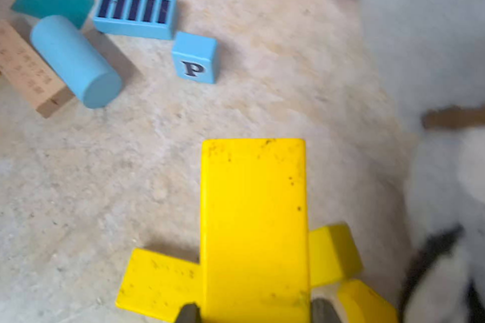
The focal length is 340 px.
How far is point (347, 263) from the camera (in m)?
0.198
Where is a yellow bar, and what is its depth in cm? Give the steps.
Position in the image: (255, 312)
Opposite edges: (204, 292), (309, 291)
Size in the image = sqrt((309 - 204)^2 + (292 - 291)^2) = 105 px
Real size: about 2.8 cm
Depth = focal length * real size / size in the image = 340 * 2.8 / 105 = 9.1 cm
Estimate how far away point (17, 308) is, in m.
0.191
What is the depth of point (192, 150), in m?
0.230
